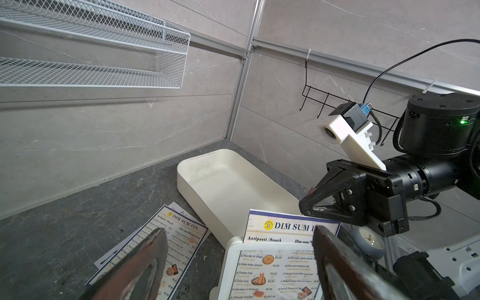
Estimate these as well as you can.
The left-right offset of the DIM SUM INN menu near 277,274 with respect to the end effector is 5.3 cm to the right.
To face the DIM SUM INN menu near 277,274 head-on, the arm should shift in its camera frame down.
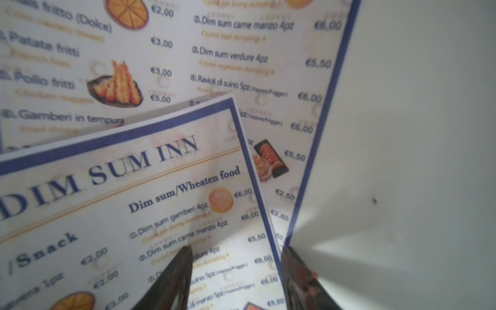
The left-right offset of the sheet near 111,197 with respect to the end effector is 6.1 cm to the left.
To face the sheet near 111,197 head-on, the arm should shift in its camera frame up.
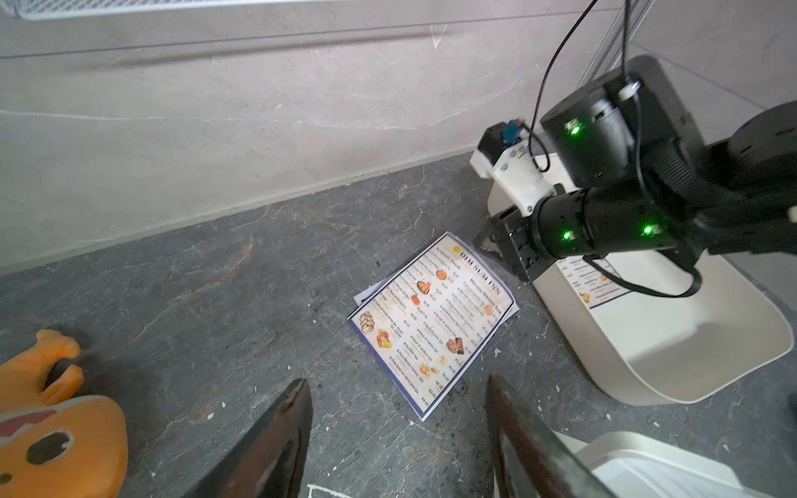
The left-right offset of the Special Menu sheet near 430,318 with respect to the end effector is 4.5 cm to the right.
